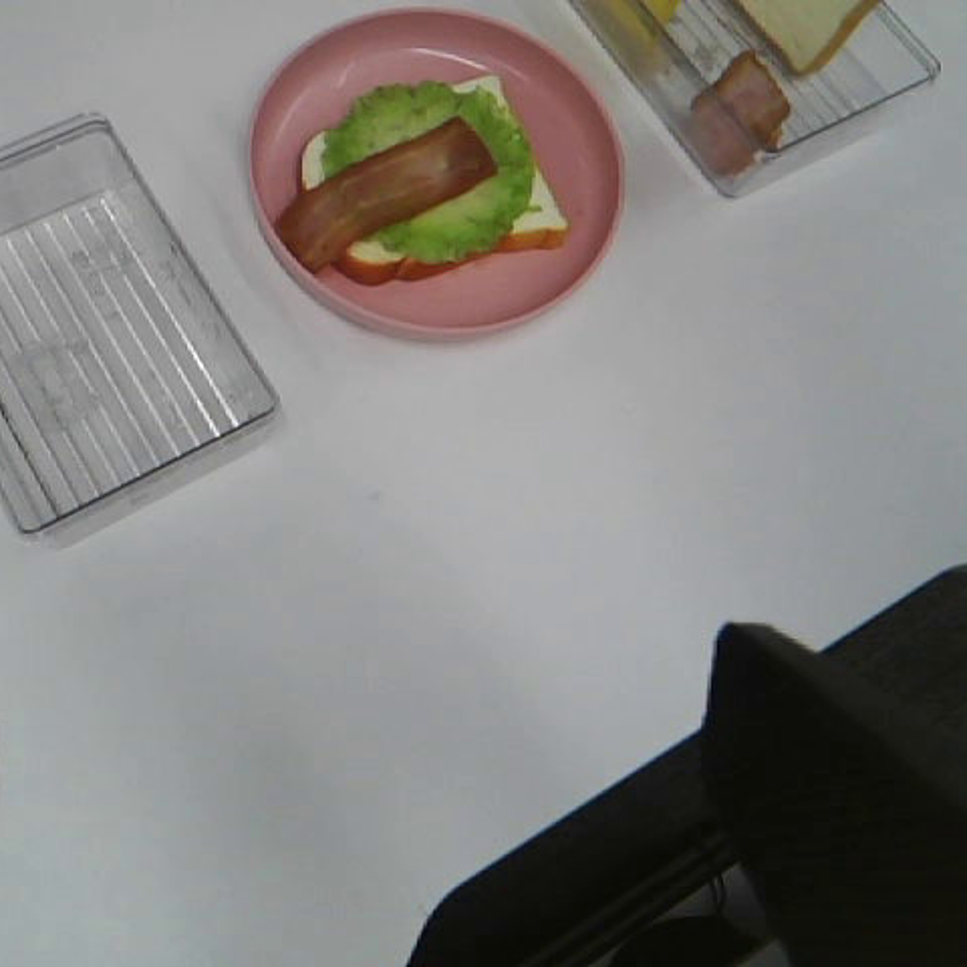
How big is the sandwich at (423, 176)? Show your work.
Physical size ~ 13.8 cm
Edge pixels: (286, 209), (531, 151)
Size in the image = sqrt((531 - 286)**2 + (209 - 151)**2) = 252 px
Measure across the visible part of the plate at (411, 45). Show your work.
Physical size ~ 20.4 cm
Edge pixels: (250, 173), (621, 173)
Size in the image = 621 - 250 = 371 px
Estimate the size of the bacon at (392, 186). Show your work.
Physical size ~ 12.1 cm
Edge pixels: (287, 243), (480, 139)
Size in the image = sqrt((480 - 287)**2 + (243 - 139)**2) = 219 px
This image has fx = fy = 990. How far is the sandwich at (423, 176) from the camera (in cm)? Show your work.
Depth = focal length * physical size / size in the image = 990 * 13.8 / 252 = 54.2 cm
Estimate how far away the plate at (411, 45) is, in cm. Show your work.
Depth = focal length * physical size / size in the image = 990 * 20.4 / 371 = 54.4 cm
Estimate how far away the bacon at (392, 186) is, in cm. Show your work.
Depth = focal length * physical size / size in the image = 990 * 12.1 / 219 = 54.7 cm
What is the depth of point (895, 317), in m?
0.56
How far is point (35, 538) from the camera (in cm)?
44.4
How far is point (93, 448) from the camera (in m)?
0.50
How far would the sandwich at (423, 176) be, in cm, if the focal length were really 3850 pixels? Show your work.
Depth = focal length * physical size / size in the image = 3850 * 13.8 / 252 = 210.8 cm
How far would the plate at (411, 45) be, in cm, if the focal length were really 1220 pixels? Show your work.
Depth = focal length * physical size / size in the image = 1220 * 20.4 / 371 = 67.1 cm
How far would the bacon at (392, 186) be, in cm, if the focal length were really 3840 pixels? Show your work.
Depth = focal length * physical size / size in the image = 3840 * 12.1 / 219 = 212.2 cm
